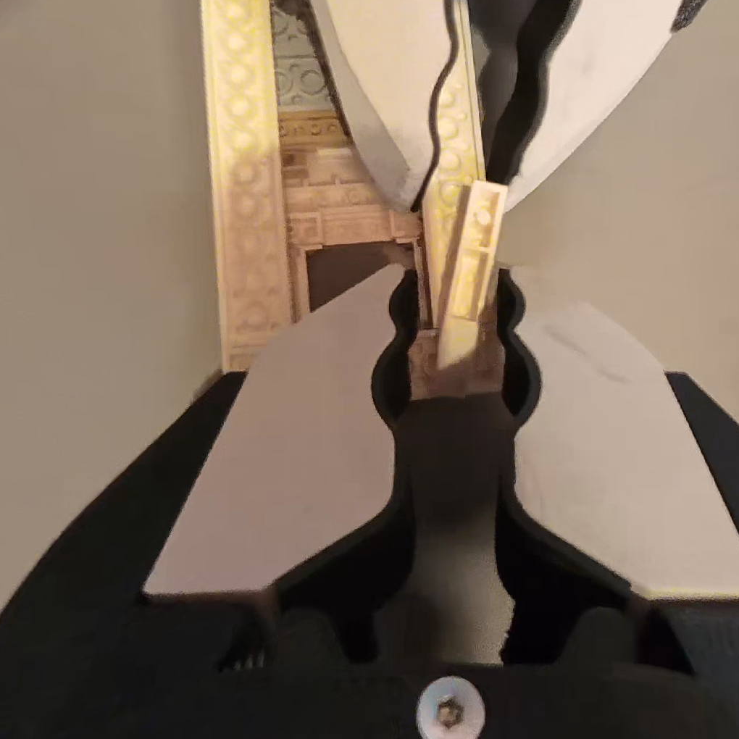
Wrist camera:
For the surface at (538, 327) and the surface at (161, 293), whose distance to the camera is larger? the surface at (161, 293)
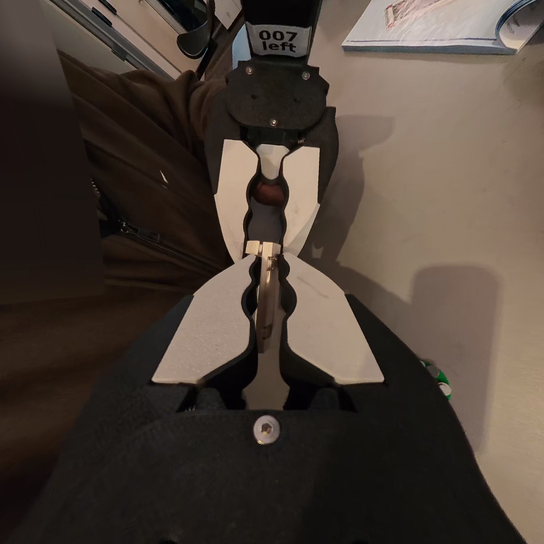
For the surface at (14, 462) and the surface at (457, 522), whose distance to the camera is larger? the surface at (14, 462)
